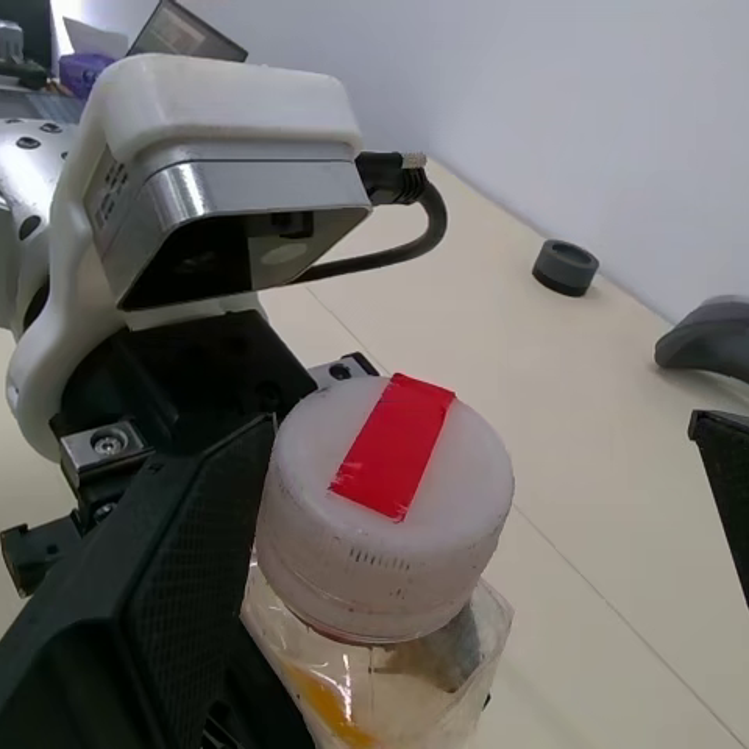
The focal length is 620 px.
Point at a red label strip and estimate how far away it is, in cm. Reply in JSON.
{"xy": [379, 475], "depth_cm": 9.3}
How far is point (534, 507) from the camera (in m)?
0.359
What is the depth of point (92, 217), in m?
0.107
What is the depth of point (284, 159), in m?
0.099
